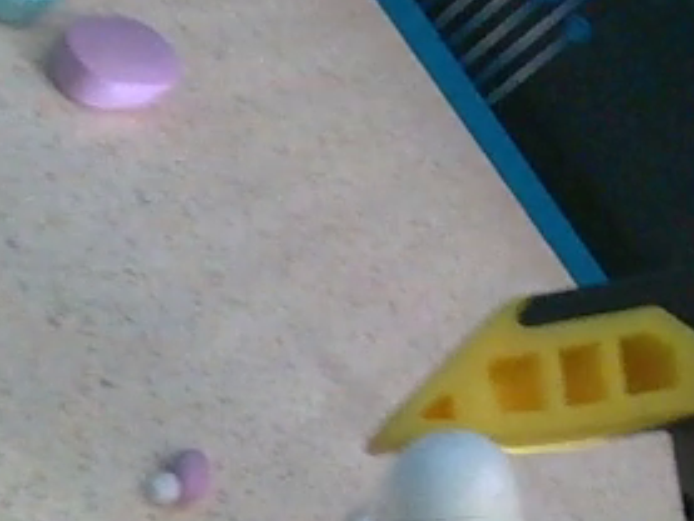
Query: How far off is the spot at (x=567, y=356) from whoever took this picture?
1: 36.2 cm
2: 17.2 cm
Result: 2
Query: Can you tell if the spot at (x=23, y=118) is more than 20 cm away from the camera?
1: No
2: Yes
Result: 2
Query: Find the distance between the spot at (x=106, y=334) and the camera.
1: 42.3 cm
2: 19.6 cm
Result: 1
